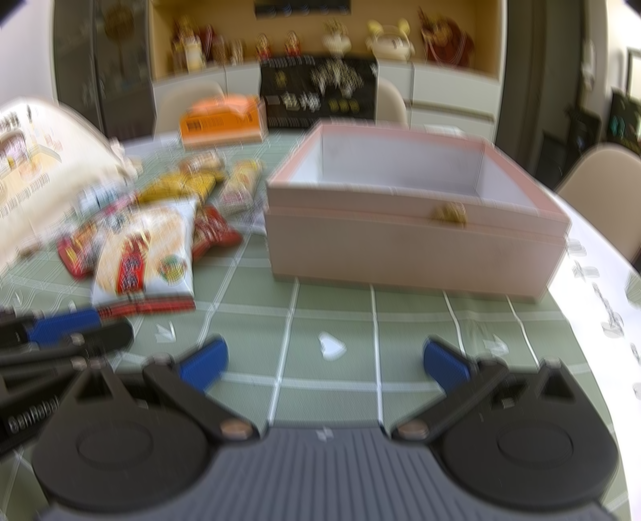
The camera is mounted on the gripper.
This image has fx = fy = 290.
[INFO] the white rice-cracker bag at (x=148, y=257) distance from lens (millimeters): 182
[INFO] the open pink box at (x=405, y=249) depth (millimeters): 177
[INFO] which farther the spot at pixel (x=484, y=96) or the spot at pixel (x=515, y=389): spot at pixel (x=484, y=96)
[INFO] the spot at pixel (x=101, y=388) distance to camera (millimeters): 65
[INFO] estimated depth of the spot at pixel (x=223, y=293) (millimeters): 193
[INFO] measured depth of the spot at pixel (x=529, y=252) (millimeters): 162
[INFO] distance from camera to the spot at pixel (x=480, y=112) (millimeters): 1115
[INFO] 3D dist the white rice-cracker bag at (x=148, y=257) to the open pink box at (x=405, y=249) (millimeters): 171
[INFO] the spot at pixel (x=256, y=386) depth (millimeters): 139
